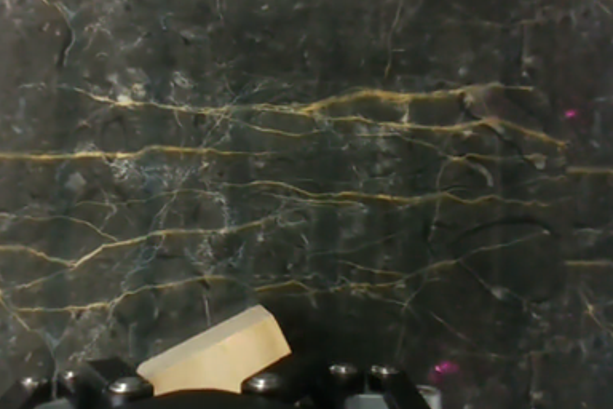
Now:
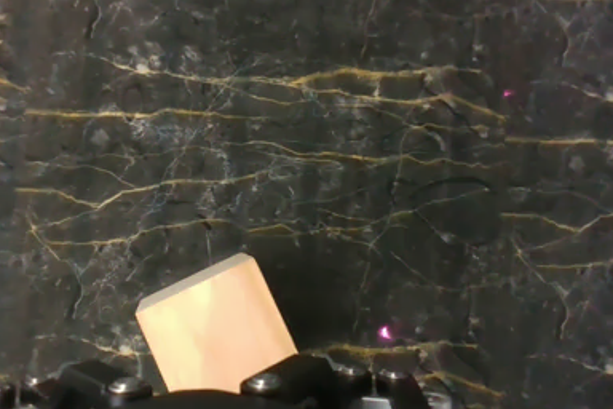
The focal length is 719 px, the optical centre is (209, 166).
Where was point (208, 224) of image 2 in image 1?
[205, 282]
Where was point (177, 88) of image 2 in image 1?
[166, 121]
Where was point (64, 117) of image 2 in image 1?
[33, 160]
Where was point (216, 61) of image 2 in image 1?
[211, 88]
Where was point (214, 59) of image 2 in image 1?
[209, 86]
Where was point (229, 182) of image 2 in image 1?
[229, 232]
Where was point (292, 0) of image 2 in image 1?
[300, 13]
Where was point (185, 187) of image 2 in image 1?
[178, 239]
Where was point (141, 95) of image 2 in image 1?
[123, 130]
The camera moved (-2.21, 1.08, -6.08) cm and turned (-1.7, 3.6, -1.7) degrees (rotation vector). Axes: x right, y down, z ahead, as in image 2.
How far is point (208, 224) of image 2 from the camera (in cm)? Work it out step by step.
In image 1: (205, 282)
Lens distortion: small
With the camera's turn undone = (205, 282) rotated by (1.7, -3.6, 1.7) degrees = (157, 260)
Parallax in x = 157 − 208 = -51 px
Pixels from centre = 157 − 209 = -52 px
Depth = (focal length × move right − pixels from centre × move ahead) / parallax = (719 × (-2.21) − (-52) × (-6.08)) / (-51) = (-1588.99 − 316.16) / (-51) = -1905.15 / (-51) = 37.4 cm
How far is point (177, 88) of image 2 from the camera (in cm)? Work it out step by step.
In image 1: (166, 121)
Lens distortion: small
With the camera's turn undone = (166, 121) rotated by (1.7, -3.6, 1.7) degrees = (122, 97)
Parallax in x = 122 − 177 = -55 px
Pixels from centre = 122 − 209 = -87 px
Depth = (focal length × move right − pixels from centre × move ahead) / parallax = (719 × (-2.21) − (-87) × (-6.08)) / (-55) = (-1588.99 − 528.96) / (-55) = -2117.95 / (-55) = 38.5 cm
